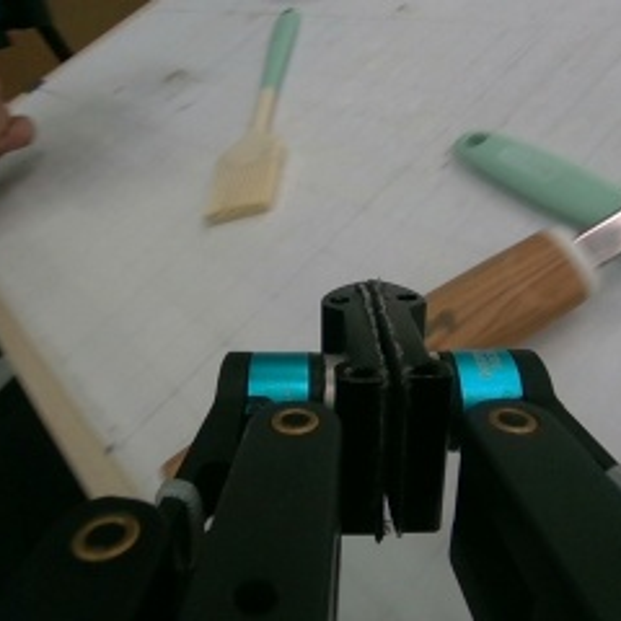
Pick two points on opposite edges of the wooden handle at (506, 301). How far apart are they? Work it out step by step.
Physical size ≈ 2.4 cm
Opposite edges: (482, 261), (527, 337)
Apparent size = √((527 − 482)² + (337 − 261)²) = 88 px
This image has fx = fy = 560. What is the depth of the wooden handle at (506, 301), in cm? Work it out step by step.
Distance = focal length × physical size / apparent size = 560 × 2.4 / 88 = 15.3 cm
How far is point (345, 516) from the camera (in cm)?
7.8
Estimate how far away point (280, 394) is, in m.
0.082
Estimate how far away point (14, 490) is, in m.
0.284
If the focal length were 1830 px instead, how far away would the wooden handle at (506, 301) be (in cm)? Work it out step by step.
Distance = focal length × physical size / apparent size = 1830 × 2.4 / 88 = 49.9 cm
